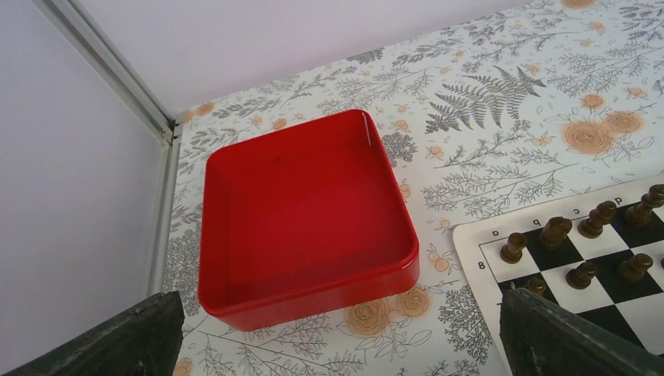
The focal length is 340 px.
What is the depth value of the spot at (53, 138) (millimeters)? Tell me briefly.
The estimated depth of the spot at (53, 138) from the camera is 344 millimeters.

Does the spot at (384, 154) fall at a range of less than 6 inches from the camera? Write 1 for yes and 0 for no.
0

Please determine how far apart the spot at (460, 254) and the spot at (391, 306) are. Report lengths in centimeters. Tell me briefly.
The estimated distance from the spot at (391, 306) to the spot at (460, 254) is 7.8 centimeters.

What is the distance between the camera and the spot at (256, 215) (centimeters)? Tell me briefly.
Looking through the camera, the spot at (256, 215) is about 37.6 centimeters away.

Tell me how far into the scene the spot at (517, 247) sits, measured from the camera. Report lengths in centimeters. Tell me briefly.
Looking through the camera, the spot at (517, 247) is about 27.2 centimeters away.

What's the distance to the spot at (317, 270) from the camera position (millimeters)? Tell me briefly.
The camera is separated from the spot at (317, 270) by 323 millimeters.

